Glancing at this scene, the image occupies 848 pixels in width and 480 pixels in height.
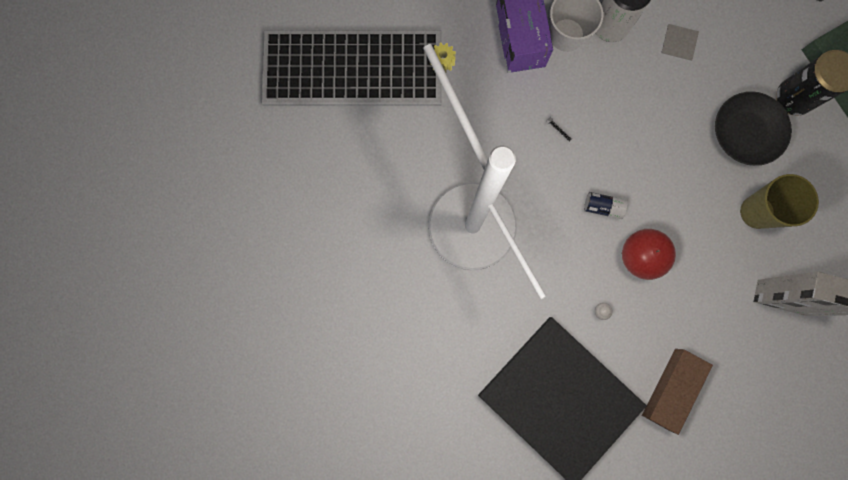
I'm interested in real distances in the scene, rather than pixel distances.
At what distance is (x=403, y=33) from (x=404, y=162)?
0.721ft

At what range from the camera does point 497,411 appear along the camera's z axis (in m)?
1.029

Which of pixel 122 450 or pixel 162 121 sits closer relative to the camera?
pixel 122 450

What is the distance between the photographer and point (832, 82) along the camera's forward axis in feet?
3.257

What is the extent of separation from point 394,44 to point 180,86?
14.55 inches

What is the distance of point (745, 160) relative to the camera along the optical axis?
1087 millimetres

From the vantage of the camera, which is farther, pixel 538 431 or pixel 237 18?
pixel 237 18

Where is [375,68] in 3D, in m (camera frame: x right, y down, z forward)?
(-0.081, -0.286, 1.110)

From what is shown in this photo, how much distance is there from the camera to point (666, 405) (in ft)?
3.325

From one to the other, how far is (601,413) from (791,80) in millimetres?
614

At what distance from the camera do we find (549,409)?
1.029 meters

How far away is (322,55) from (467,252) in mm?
411

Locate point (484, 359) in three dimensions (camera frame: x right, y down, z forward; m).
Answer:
(0.097, 0.191, 1.065)

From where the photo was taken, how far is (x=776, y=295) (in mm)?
1004

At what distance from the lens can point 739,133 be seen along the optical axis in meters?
1.105

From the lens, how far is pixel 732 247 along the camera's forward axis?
1085 mm
